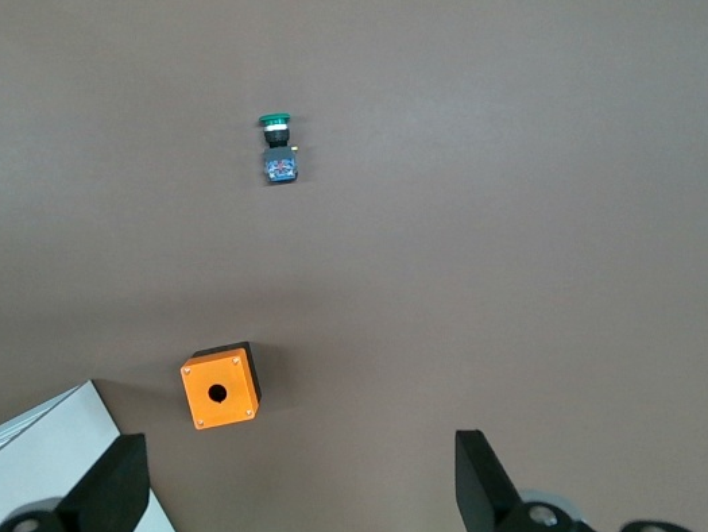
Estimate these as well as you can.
The distance from the camera to the cabinet at <221, 392> is 60.7 centimeters.
Between the point at <18, 467> and the point at <188, 354>, the one more in the foreground is the point at <18, 467>.
The distance separating the cabinet at <221, 392> and the point at <196, 354> is roughly 7.3 centimeters.
Taking depth into account, the point at <169, 107> and the point at <324, 72> are 19.1 centimeters apart.
In this image, the depth of the point at <196, 354> is roughly 65.3 centimeters.
